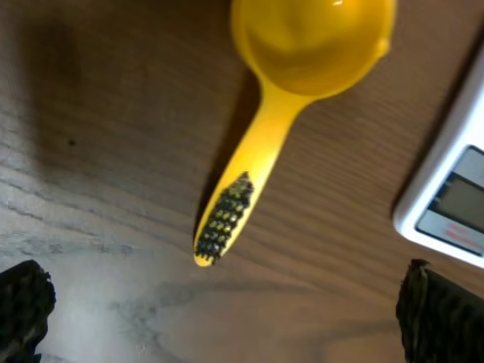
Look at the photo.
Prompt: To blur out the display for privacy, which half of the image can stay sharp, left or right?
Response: left

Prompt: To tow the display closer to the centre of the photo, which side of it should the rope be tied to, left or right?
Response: left

